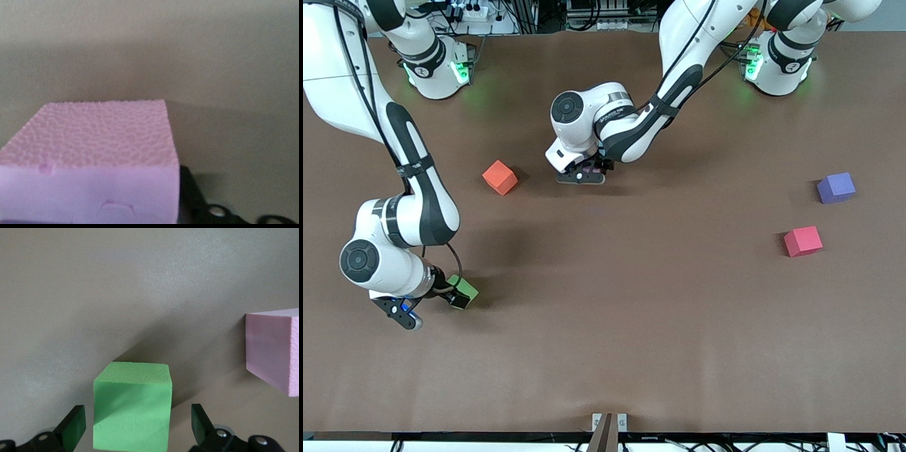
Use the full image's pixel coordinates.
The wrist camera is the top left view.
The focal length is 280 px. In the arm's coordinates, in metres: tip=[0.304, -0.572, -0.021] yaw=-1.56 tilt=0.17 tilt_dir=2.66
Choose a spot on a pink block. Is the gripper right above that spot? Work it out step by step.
Pink block: pixel (90, 163)
Spot straight below the gripper: (100, 183)
Offset right in the picture ≈ 0.008 m, ignoring height (the point only appears left of the landing spot because of the viewpoint)
Offset up in the picture ≈ 0.053 m
Picture right, in the arm's axes = (cos(yaw), sin(yaw)) = (cos(-1.56), sin(-1.56)) = (0.011, -1.000)
Picture up, in the arm's axes = (-sin(yaw), cos(yaw)) = (1.000, 0.011)
Move = offset right × picture right + offset up × picture up = 0.008 × (0.011, -1.000) + 0.053 × (1.000, 0.011) = (0.053, -0.007) m
Target = tip + move = (0.304, -0.572) + (0.053, -0.007) = (0.357, -0.579) m
Distance to move = √(0.053² + (-0.007)²) = 0.053 m
Lined up (within 0.02 m)? 0.053 ≥ 0.02, so no
